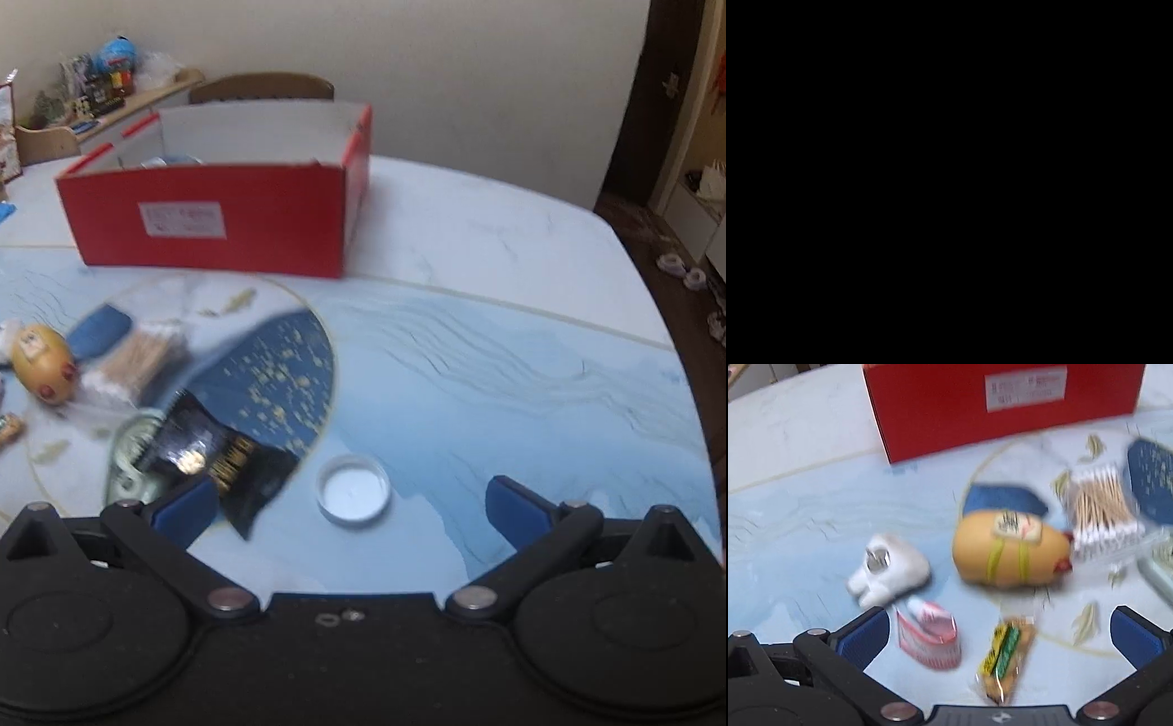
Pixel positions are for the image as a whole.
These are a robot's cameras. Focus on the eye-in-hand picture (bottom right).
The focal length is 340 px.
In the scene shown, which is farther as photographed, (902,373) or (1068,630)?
(902,373)

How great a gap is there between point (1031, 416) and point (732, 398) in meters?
0.658

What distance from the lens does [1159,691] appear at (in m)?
0.060

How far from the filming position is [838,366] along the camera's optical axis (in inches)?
21.34

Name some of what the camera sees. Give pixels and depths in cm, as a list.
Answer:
- pink-and-white tube (930,635): 20.8 cm
- white toy (887,568): 23.0 cm
- red box (1005,382): 28.2 cm
- snack bar (1005,658): 18.8 cm

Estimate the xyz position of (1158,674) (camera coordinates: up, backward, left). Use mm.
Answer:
(-31, -66, -47)

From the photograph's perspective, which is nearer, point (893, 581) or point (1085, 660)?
point (1085, 660)

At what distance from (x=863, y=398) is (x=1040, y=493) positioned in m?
0.300

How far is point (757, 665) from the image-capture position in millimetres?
77

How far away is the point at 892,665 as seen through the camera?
0.213 m

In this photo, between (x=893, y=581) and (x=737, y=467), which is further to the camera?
(x=737, y=467)

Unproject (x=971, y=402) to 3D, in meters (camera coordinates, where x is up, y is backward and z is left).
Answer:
(0.130, -0.294, -0.017)

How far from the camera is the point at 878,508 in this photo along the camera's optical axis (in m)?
0.302

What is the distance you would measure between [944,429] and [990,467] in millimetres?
57

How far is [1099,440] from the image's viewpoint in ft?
1.049

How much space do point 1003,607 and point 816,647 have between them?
0.156 metres

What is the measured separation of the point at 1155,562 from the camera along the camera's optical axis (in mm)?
209

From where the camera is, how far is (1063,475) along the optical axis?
0.295 meters
